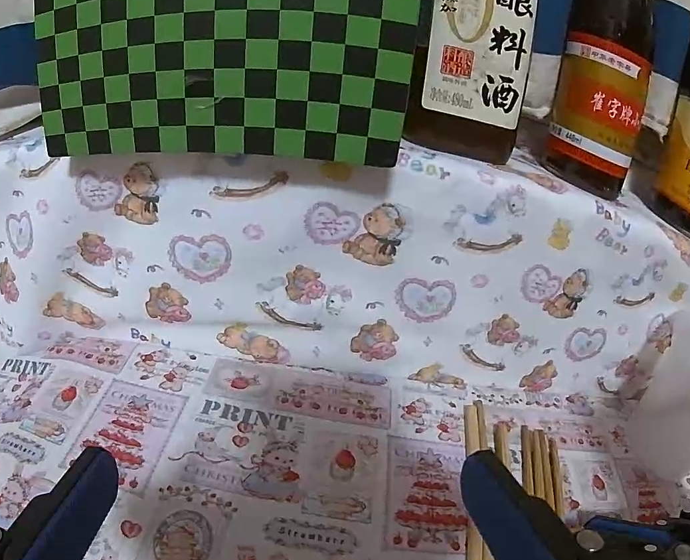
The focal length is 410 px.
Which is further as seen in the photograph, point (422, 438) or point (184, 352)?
point (184, 352)

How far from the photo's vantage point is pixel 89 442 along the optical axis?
0.597ft

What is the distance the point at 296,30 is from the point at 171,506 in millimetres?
223

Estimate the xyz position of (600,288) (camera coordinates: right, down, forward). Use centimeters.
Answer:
(17.3, 0.0, 23.6)

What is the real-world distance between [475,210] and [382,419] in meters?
0.135

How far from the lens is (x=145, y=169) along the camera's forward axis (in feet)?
0.635

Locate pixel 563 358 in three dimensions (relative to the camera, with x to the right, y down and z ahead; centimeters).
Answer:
(16.3, 5.2, 26.6)

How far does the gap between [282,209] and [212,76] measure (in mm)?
79

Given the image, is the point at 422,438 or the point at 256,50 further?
the point at 422,438

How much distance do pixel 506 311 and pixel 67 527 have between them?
0.817ft

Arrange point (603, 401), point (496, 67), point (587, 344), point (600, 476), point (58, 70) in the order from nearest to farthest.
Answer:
point (58, 70), point (496, 67), point (600, 476), point (587, 344), point (603, 401)

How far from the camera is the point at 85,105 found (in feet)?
0.497

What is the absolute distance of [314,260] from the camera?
22.8cm

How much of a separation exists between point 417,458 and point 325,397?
6.9cm

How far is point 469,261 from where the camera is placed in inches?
8.99

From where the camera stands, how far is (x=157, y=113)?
0.159m

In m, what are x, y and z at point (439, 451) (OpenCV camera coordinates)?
(0.059, 0.099, 0.223)

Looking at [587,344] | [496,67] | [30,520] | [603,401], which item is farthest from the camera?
[603,401]

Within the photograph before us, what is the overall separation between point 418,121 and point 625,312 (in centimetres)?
19.5

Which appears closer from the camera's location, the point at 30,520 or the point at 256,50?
the point at 30,520

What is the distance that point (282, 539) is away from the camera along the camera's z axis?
16.1 cm

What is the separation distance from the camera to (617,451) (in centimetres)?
23.7

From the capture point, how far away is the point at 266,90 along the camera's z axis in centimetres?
15.7
